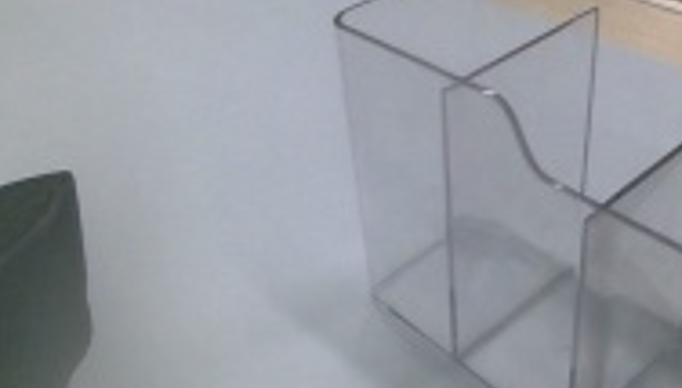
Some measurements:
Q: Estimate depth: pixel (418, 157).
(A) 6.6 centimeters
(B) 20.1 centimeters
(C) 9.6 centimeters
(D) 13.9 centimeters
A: B
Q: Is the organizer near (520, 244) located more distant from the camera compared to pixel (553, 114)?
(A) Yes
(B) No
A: B
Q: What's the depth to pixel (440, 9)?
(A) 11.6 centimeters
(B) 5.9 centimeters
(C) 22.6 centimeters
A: C
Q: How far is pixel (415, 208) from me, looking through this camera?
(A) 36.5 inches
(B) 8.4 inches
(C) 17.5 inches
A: B
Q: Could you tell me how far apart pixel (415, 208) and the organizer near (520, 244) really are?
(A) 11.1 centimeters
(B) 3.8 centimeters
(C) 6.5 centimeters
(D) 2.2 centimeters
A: B
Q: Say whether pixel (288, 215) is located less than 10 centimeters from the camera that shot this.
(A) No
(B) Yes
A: A
